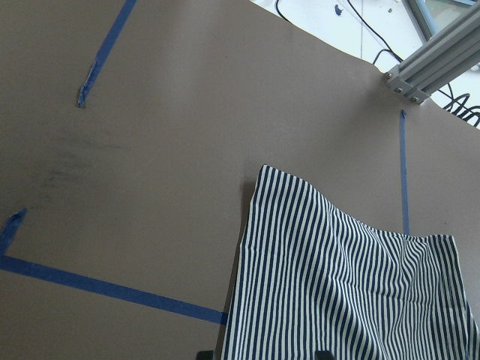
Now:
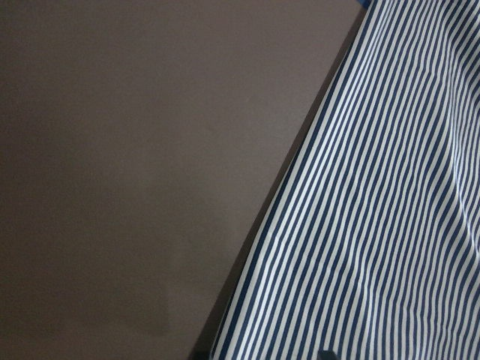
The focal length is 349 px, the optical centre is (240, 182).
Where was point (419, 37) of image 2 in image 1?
[281, 325]
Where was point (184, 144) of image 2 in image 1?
out of view
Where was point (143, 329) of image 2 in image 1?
out of view
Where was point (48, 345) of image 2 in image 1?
out of view
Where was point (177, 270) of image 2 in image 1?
out of view
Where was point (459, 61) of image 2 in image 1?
[325, 318]
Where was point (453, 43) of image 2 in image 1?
[316, 303]
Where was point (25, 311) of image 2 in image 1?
out of view
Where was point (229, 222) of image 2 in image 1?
out of view
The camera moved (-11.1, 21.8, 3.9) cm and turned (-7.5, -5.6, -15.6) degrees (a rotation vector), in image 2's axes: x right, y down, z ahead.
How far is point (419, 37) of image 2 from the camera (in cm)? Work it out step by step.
In image 1: (281, 325)
Lens distortion: small
Corrected for the turn = (281, 325) rotated by (7.5, 5.6, 15.6) degrees = (280, 286)
Disparity in y = 286 − 37 = 249 px
Pixels from centre = 286 − 182 = 104 px
Depth = (focal length × move down − pixels from centre × move ahead) / disparity = (349 × 21.8 − 104 × 3.9) / 249 = (7608.2 − 405.6) / 249 = 7202.6 / 249 = 28.9 cm
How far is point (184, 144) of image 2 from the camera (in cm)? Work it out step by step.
In image 1: out of view, so can't triangulate
Depth ≈ 19.8 cm
